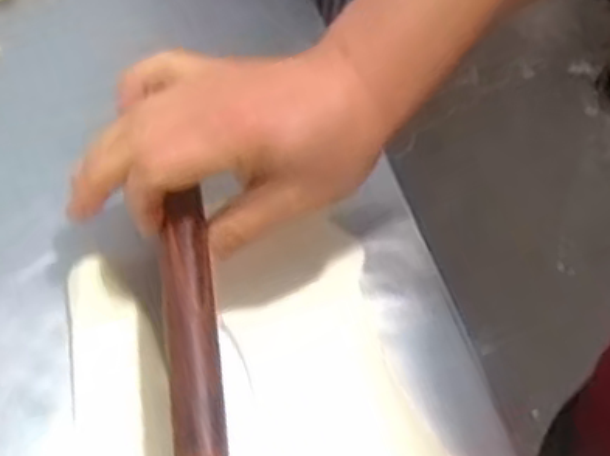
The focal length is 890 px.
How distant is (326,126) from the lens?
40.1 centimetres

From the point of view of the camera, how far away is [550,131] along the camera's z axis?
5.377 feet

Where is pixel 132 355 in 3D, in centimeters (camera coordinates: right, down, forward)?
(-8.3, 6.1, 42.7)

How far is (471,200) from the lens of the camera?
1.539 metres

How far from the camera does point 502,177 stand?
1.570 m

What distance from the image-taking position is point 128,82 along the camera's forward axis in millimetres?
428

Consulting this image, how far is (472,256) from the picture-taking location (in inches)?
58.85

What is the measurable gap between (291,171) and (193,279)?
0.065 m

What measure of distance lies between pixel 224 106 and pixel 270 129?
0.025m

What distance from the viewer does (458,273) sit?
1.475 metres

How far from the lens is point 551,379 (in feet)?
4.563

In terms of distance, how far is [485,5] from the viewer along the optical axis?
0.399 metres

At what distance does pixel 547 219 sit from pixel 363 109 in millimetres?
1200

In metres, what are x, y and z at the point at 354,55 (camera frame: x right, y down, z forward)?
(0.021, -0.078, 0.405)

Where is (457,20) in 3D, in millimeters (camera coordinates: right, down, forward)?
(64, -90, 397)
